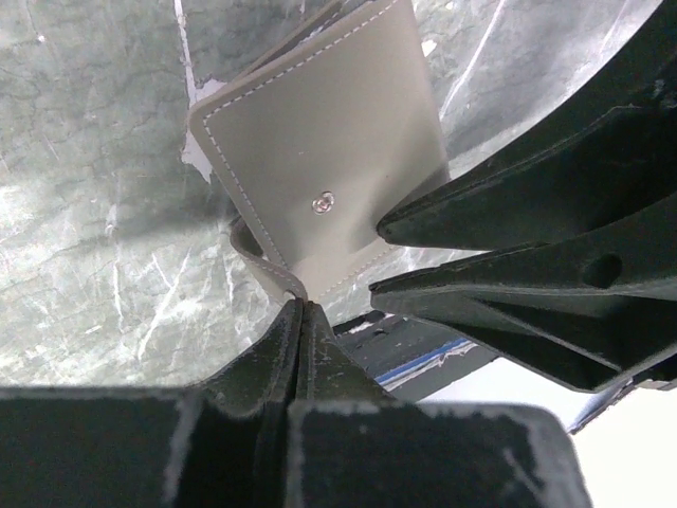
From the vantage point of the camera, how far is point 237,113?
116mm

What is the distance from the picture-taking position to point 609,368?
143 mm

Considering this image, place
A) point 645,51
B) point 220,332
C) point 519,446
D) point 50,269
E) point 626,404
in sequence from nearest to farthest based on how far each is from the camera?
point 519,446 → point 645,51 → point 50,269 → point 220,332 → point 626,404

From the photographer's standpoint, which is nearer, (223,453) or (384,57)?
(223,453)

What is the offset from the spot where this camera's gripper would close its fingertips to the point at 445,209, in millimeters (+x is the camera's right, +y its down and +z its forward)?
(48, -34, 12)

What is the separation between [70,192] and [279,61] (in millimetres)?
71

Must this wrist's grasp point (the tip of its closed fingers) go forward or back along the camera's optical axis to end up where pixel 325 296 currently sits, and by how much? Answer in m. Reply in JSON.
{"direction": "forward", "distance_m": 0.070}

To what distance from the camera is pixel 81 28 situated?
0.108 m

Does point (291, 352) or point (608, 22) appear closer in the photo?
point (291, 352)

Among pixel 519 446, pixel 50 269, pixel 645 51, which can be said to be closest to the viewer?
pixel 519 446

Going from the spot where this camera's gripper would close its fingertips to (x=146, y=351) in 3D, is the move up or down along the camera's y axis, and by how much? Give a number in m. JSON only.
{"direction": "down", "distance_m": 0.021}

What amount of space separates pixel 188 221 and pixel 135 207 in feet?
0.061

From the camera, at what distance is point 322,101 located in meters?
0.128

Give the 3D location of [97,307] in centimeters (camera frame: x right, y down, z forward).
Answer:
(-8.5, 1.9, 15.7)

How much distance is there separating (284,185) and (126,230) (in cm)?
5.4

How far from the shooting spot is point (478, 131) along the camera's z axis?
0.205 metres

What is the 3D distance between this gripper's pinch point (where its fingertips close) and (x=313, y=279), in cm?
2.7

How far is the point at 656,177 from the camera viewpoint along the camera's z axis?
0.446 ft

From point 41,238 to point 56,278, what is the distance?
1.6 cm

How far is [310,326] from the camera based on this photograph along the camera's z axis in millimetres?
116

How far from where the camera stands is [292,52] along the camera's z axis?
11.7 cm

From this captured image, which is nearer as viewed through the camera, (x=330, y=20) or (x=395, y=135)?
(x=330, y=20)

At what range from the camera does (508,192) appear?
0.149 m

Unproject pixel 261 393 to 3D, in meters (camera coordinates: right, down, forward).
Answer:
(-0.013, 0.023, 0.076)

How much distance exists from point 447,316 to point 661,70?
0.298 ft

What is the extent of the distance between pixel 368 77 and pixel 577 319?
3.73 inches

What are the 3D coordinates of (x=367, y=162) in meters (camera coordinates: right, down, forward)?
(0.010, -0.031, 0.153)
